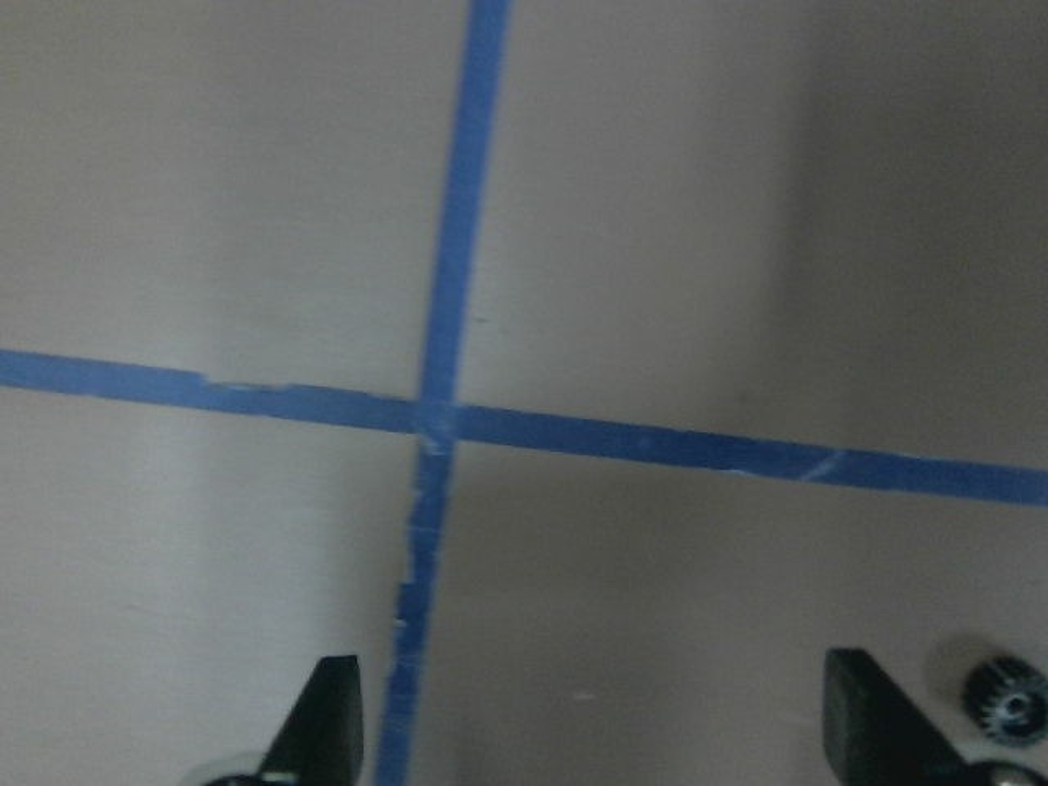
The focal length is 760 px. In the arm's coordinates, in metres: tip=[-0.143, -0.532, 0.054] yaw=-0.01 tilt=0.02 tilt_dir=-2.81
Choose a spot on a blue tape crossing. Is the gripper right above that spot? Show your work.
Blue tape crossing: at (436, 420)
Going straight down, the gripper lands at: (578, 574)
Offset right in the picture ~ -0.038 m
Offset up in the picture ~ 0.046 m
Picture right, in the arm's axes = (cos(yaw), sin(yaw)) = (cos(-0.01), sin(-0.01)) = (1.000, -0.010)
Picture up, in the arm's axes = (-sin(yaw), cos(yaw)) = (0.010, 1.000)
Move = offset right * picture right + offset up * picture up = -0.038 * (1.000, -0.010) + 0.046 * (0.010, 1.000) = (-0.038, 0.046) m
Goal = tip + move = (-0.143, -0.532) + (-0.038, 0.046) = (-0.181, -0.486) m
Length of the move = sqrt((-0.038)**2 + 0.046**2) = 0.060 m
Lined up (within 0.02 m)? 0.060 >= 0.02, so no
